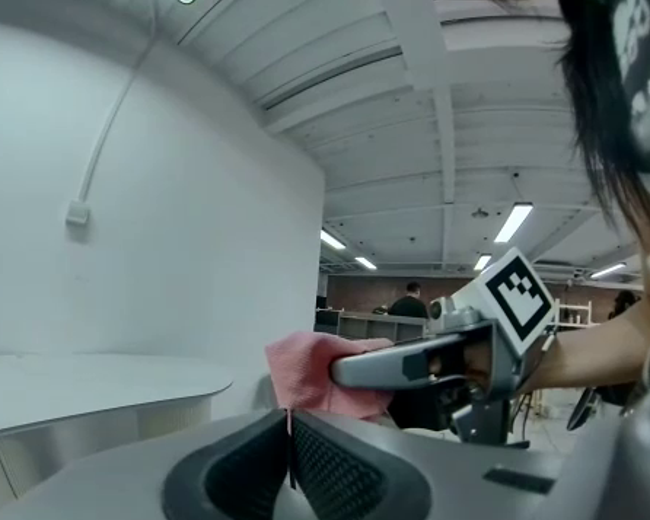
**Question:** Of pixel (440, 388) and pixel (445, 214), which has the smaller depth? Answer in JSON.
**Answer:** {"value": "pixel (440, 388)"}

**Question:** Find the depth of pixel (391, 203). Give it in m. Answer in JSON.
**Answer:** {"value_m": 3.04}

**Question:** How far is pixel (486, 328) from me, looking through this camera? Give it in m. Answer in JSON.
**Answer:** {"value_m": 0.15}

